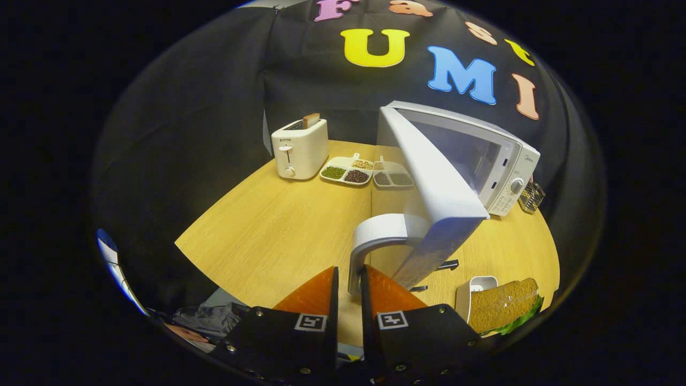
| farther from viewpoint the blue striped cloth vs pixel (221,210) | no blue striped cloth in this image |
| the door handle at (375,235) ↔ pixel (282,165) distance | 44.6 centimetres |
